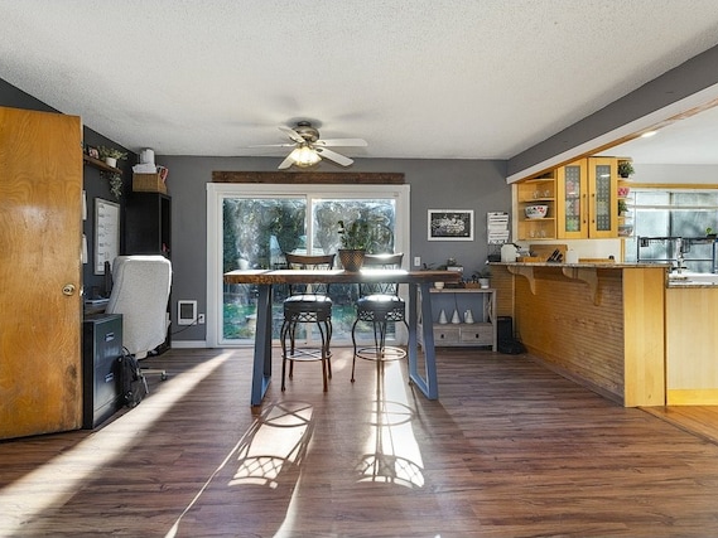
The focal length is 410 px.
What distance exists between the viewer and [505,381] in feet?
11.9

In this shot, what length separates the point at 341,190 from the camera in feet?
16.5

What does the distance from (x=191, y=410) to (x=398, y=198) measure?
11.1 feet

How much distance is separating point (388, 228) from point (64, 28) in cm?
367

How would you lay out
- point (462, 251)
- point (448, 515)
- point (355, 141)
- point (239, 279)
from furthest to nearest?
point (462, 251)
point (355, 141)
point (239, 279)
point (448, 515)

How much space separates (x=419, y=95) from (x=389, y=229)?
2.17m

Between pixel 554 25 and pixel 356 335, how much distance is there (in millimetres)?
3779

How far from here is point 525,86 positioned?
3.04m

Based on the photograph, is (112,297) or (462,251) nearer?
(112,297)

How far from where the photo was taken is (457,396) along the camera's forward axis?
3199 mm

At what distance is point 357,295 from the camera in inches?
202

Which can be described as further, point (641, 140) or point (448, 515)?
point (641, 140)

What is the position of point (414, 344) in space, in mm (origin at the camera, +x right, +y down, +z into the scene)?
(466, 642, 3506)

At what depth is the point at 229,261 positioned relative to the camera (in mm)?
5033

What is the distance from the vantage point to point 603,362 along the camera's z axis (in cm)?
327

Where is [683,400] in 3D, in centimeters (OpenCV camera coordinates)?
(235, 95, 309)

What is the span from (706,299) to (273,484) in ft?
10.5

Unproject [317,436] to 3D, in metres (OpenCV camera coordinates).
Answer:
(-0.25, 1.00, 2.43)

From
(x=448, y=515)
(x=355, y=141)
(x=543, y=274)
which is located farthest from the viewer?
(x=543, y=274)

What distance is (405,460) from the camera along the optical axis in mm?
2157

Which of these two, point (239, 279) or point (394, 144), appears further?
point (394, 144)

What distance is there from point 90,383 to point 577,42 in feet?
11.7

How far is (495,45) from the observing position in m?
2.46
